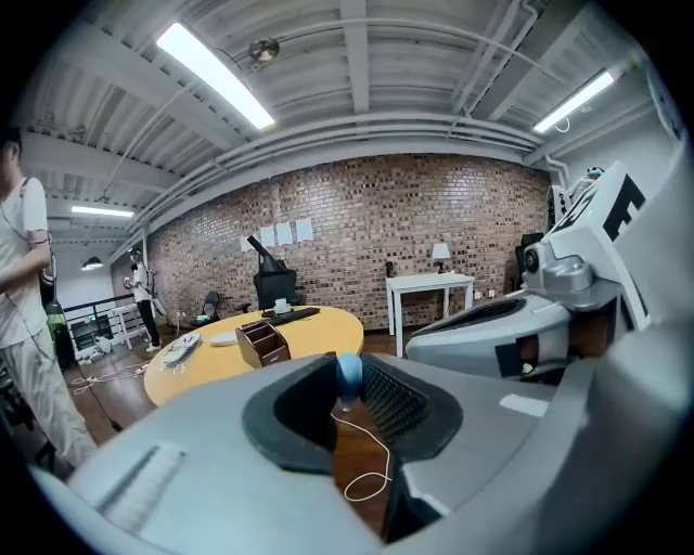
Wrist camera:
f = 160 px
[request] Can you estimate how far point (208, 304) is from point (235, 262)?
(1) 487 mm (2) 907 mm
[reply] 2
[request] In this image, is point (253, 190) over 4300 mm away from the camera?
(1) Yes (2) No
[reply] 2
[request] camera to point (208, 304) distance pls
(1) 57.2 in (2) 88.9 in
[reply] 2
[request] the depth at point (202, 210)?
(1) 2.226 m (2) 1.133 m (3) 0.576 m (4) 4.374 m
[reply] 1
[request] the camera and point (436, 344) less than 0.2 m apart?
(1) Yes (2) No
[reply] 1
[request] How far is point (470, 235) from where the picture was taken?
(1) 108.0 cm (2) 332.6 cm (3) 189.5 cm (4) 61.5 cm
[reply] 3
